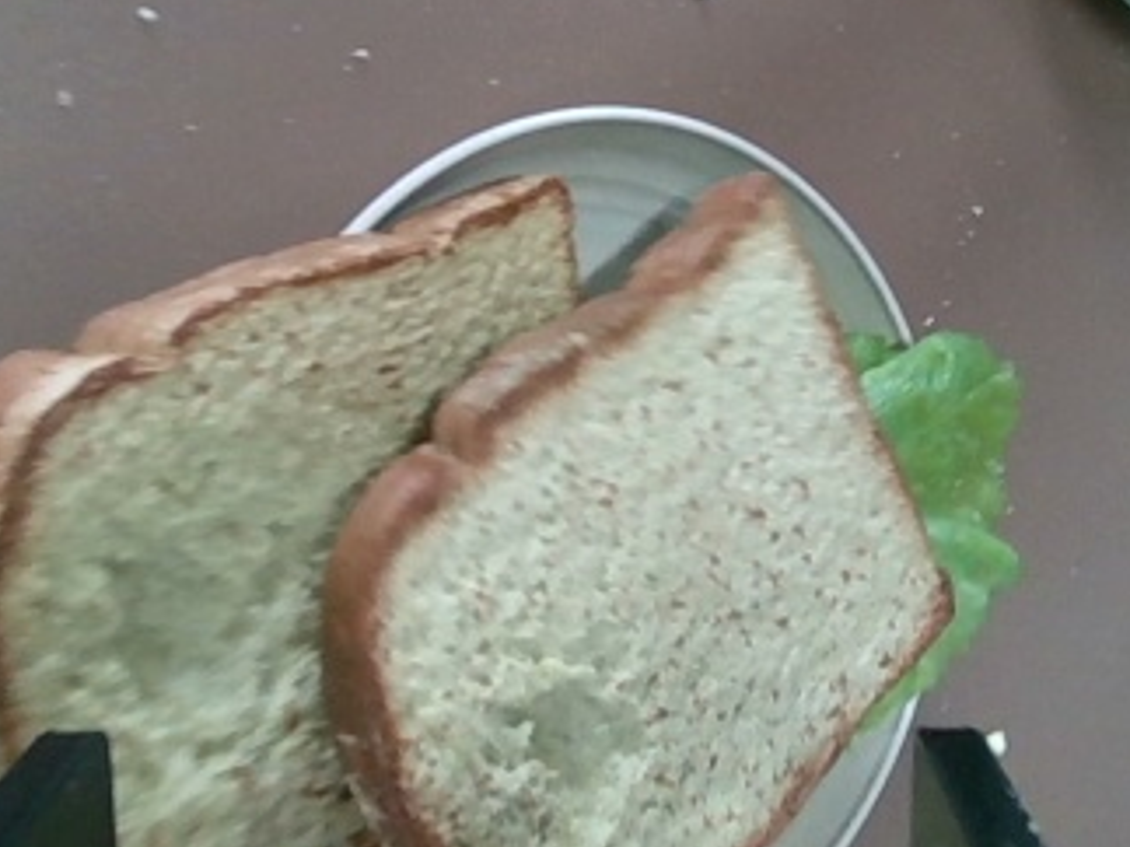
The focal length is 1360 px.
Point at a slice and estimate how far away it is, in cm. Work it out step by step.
Location: (634, 596)
Edges: (386, 846), (854, 378)
Size in pixels = sqrt((854 - 386)^2 + (846 - 378)^2) = 662 px
Physical size: about 13.4 cm
Depth = focal length * physical size / size in pixels = 1360 * 13.4 / 662 = 27.5 cm
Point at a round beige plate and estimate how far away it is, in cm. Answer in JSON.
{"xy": [634, 162], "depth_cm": 31.6}
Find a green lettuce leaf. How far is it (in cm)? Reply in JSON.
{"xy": [946, 397], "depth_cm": 33.6}
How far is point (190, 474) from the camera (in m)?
0.217
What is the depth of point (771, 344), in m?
0.281
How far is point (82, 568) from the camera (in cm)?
20.3
